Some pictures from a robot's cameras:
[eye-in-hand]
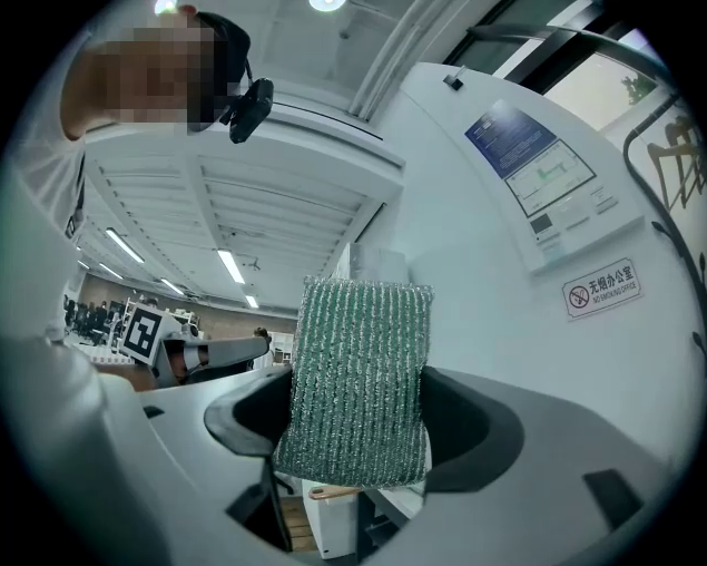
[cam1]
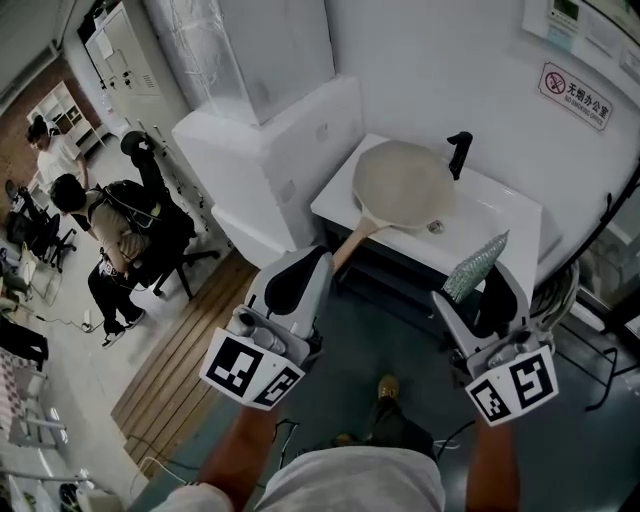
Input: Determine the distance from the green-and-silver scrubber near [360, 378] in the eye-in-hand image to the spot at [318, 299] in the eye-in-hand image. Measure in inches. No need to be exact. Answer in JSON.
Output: {"result_in": 2}
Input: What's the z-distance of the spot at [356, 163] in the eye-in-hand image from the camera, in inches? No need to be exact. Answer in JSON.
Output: {"result_in": 43}
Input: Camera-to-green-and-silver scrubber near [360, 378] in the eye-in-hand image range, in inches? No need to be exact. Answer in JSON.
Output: {"result_in": 3}
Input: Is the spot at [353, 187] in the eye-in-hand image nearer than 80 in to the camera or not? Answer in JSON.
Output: {"result": true}
